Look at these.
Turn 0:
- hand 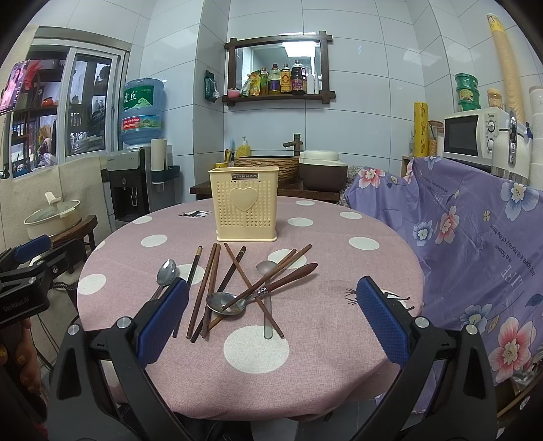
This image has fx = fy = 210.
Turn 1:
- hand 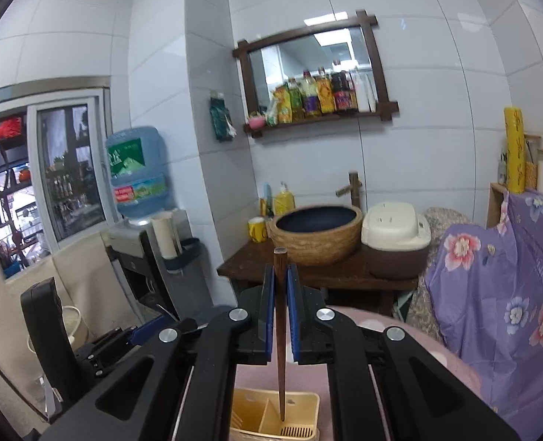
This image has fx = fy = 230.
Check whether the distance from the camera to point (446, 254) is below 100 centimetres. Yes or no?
yes
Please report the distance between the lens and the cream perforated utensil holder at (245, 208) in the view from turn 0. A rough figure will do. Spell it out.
forty-three centimetres
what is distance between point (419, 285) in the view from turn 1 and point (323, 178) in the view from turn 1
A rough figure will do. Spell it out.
sixty-nine centimetres
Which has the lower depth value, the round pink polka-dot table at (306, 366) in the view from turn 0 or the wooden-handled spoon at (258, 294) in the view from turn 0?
the round pink polka-dot table
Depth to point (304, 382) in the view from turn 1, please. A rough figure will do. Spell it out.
thirty-eight centimetres
